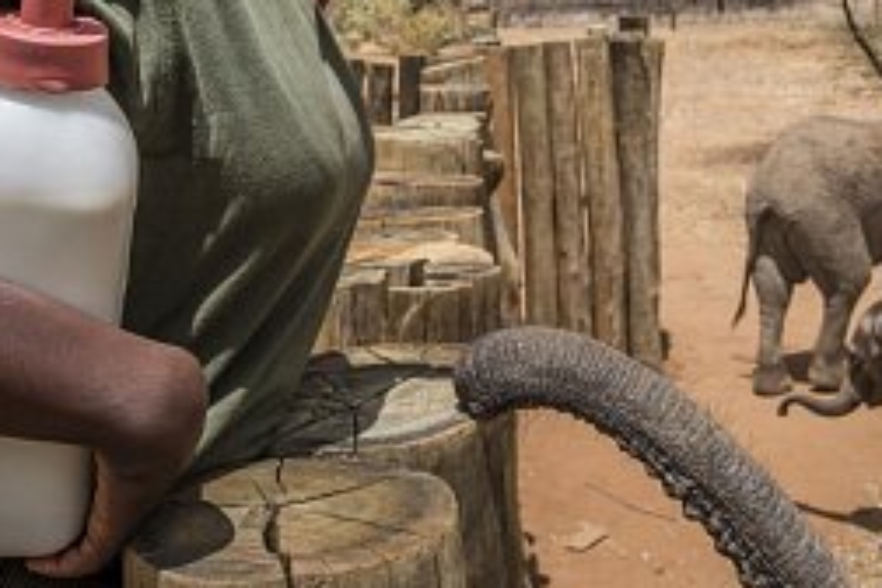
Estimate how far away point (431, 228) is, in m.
3.215
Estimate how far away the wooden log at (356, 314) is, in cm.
250.8
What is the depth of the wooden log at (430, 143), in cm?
416.0
